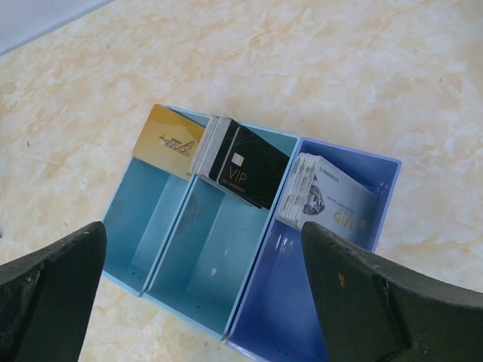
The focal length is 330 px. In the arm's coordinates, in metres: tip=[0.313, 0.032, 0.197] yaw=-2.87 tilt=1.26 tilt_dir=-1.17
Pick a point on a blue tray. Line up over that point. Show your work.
Blue tray: at (197, 286)
Going straight down, the gripper lands at: (258, 260)
Offset right in the image ≈ -0.077 m
Offset up in the image ≈ -0.013 m
Image right, in the arm's axes = (cos(yaw), sin(yaw)) = (cos(-2.87), sin(-2.87)) = (-0.963, -0.268)
Image up, in the arm's axes = (-sin(yaw), cos(yaw)) = (0.268, -0.963)
Move = offset right · image right + offset up · image up = -0.077 · (-0.963, -0.268) + (-0.013) · (0.268, -0.963) = (0.071, 0.033) m
Goal = tip + move = (0.313, 0.032) + (0.071, 0.033) = (0.384, 0.065) m
Length of the move = √(0.071² + 0.033²) = 0.078 m
Lined up before moving (within 0.02 m)? 0.078 ≥ 0.02, so no
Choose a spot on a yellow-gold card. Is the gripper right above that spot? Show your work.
Yellow-gold card: at (166, 146)
Going straight down, the gripper lands at: (258, 260)
Offset right in the image ≈ -0.082 m
Offset up in the image ≈ 0.110 m
Image right, in the arm's axes = (cos(yaw), sin(yaw)) = (cos(-2.87), sin(-2.87)) = (-0.963, -0.268)
Image up, in the arm's axes = (-sin(yaw), cos(yaw)) = (0.268, -0.963)
Move = offset right · image right + offset up · image up = -0.082 · (-0.963, -0.268) + 0.110 · (0.268, -0.963) = (0.108, -0.084) m
Goal = tip + move = (0.313, 0.032) + (0.108, -0.084) = (0.421, -0.052) m
Length of the move = √(0.108² + (-0.084)²) = 0.137 m
Lined up (within 0.02 m)? 0.137 ≥ 0.02, so no
